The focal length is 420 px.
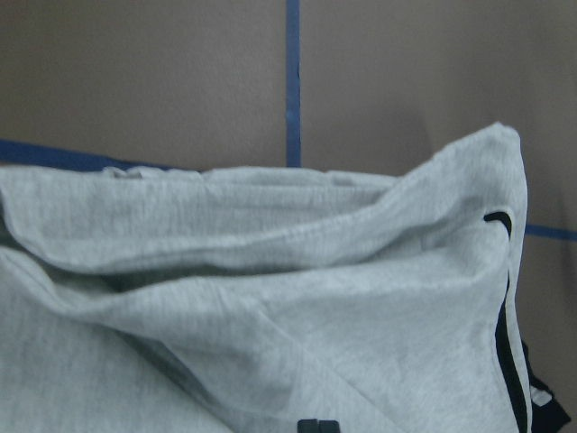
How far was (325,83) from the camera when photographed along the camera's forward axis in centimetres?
27.4

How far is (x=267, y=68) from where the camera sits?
0.836 feet

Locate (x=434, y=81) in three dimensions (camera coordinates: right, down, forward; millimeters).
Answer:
(113, -107, 327)

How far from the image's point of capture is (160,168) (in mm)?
212

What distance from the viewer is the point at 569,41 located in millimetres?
452

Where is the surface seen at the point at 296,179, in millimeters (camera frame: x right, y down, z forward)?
(4, -23, 238)

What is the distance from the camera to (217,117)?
233mm

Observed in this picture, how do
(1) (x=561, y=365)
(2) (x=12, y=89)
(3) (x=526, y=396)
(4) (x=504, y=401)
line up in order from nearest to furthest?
(2) (x=12, y=89)
(4) (x=504, y=401)
(3) (x=526, y=396)
(1) (x=561, y=365)

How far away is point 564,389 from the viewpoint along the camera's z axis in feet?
1.107

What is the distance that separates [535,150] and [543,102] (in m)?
0.058

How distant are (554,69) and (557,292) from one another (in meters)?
0.228

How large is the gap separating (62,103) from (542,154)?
1.269 ft

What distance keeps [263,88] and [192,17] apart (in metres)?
0.055

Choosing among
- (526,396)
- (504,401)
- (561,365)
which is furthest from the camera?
(561,365)

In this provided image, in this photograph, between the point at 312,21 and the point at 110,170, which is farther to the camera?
the point at 312,21

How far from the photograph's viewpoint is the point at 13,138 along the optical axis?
18.3 cm

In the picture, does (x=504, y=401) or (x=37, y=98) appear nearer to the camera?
(x=37, y=98)

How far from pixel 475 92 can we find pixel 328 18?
14.8 cm

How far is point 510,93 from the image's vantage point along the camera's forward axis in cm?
37.6

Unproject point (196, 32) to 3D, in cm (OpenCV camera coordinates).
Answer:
(-5.2, -10.5, 23.6)

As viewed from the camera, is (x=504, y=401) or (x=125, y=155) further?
(x=504, y=401)

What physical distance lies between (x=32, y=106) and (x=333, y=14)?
0.199 metres

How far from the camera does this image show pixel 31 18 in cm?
19.6
